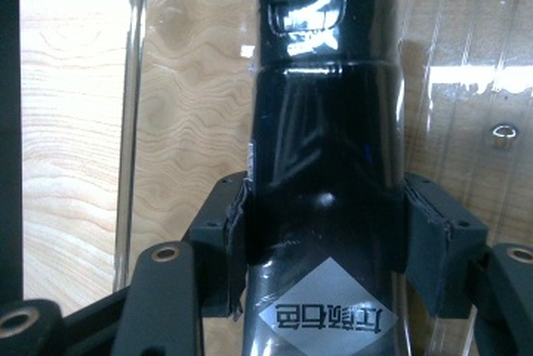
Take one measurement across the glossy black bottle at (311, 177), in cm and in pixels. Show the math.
Actual size ~ 4.0 cm
Endpoints: (249, 177), (401, 177)
Size in the image = 401 - 249 = 152 px
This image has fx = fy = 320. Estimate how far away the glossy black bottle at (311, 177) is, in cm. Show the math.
Depth = focal length * actual size / size in the image = 320 * 4.0 / 152 = 8.4 cm
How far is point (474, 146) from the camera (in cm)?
10.6
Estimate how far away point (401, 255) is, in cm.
8.5
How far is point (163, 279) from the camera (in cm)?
6.0
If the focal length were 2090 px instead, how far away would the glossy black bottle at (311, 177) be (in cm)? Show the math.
Depth = focal length * actual size / size in the image = 2090 * 4.0 / 152 = 55.0 cm
